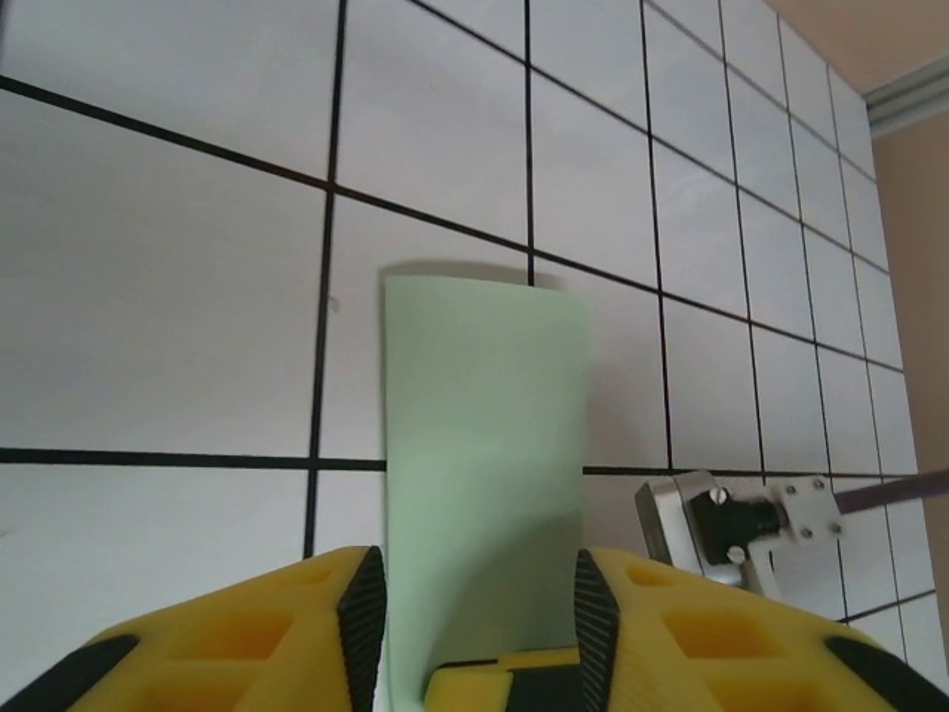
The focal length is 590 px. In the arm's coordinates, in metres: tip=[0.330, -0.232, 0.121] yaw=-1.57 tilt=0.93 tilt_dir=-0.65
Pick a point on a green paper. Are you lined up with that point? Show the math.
Green paper: pixel (485, 356)
Going straight down, the gripper lands at: (247, 536)
Offset right in the picture ≈ 0.092 m
Offset up in the picture ≈ 0.070 m
Picture right, in the arm's axes = (cos(yaw), sin(yaw)) = (cos(-1.57), sin(-1.57)) = (0.001, -1.000)
Picture up, in the arm's axes = (-sin(yaw), cos(yaw)) = (1.000, 0.001)
Move = offset right · picture right + offset up · picture up = 0.092 · (0.001, -1.000) + 0.070 · (1.000, 0.001) = (0.070, -0.092) m
Goal = tip + move = (0.330, -0.232) + (0.070, -0.092) = (0.400, -0.324) m
Distance to move = √(0.070² + (-0.092)²) = 0.116 m
Lined up (within 0.02 m)? 0.116 ≥ 0.02, so no
